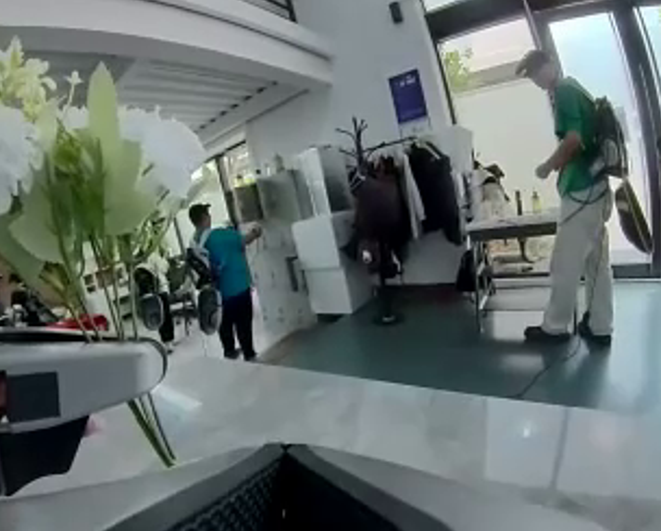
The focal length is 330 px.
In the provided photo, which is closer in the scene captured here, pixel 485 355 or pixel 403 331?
pixel 485 355

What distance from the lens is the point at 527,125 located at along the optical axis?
2.73m

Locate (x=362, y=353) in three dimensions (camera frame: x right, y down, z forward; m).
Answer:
(0.235, 0.636, 2.334)

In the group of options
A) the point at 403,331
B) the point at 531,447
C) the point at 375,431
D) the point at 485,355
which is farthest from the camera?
the point at 403,331

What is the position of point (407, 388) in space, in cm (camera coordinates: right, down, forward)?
(13.9, 21.4, 55.2)

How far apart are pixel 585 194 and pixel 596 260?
1.429 feet

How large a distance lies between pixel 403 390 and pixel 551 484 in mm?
287

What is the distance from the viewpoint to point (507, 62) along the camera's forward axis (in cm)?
265.2

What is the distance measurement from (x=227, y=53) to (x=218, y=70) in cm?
83.4

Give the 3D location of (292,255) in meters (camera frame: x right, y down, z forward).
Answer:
(-0.401, -0.107, 3.456)

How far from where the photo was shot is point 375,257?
262.0 centimetres

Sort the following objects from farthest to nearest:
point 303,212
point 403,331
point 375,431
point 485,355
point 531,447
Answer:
point 303,212 > point 403,331 > point 485,355 > point 375,431 > point 531,447

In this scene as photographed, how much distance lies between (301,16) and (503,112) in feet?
7.69

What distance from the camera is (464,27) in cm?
268.2

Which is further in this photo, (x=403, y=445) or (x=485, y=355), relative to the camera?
(x=485, y=355)

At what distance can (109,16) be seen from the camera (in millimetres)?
1449

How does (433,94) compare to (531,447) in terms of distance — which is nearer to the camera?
(531,447)

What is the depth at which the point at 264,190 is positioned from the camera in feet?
10.98

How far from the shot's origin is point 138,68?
6.490 ft

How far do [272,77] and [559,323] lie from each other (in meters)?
2.99

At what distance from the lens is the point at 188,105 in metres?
3.39

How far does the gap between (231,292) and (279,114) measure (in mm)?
2254

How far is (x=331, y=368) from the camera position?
2208mm
